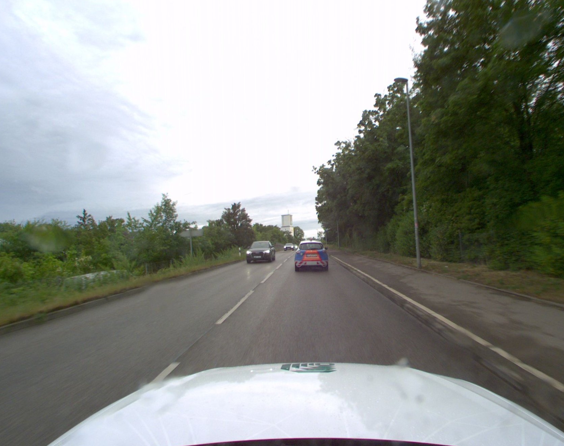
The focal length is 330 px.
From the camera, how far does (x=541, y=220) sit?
7.59 metres

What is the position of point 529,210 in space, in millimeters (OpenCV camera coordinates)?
(7382, -366, 9332)

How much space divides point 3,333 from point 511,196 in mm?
13196

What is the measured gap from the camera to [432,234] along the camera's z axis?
15218mm

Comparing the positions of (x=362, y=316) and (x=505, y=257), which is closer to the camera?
(x=362, y=316)

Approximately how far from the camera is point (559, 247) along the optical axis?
292 inches

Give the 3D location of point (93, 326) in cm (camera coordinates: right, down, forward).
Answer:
(-358, 197, 648)

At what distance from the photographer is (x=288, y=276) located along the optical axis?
13.7 m

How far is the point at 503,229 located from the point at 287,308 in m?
7.75

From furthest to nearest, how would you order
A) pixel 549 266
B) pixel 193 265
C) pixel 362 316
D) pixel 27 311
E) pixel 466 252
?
pixel 193 265 → pixel 466 252 → pixel 549 266 → pixel 27 311 → pixel 362 316

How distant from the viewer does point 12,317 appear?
659 cm

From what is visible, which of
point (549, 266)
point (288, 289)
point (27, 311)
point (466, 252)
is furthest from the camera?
point (466, 252)

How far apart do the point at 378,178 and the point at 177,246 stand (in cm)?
1963

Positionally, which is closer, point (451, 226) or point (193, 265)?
point (451, 226)

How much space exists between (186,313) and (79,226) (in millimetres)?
73084

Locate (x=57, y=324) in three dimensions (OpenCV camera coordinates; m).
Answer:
(-4.46, 2.02, 6.81)

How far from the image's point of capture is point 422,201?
19095 millimetres

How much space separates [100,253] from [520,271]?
27.6 metres

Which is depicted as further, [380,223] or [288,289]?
[380,223]

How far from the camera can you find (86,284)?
12.3 m

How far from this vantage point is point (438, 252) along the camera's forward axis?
580 inches

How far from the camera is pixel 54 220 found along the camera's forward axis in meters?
63.0

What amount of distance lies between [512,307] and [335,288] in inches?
201
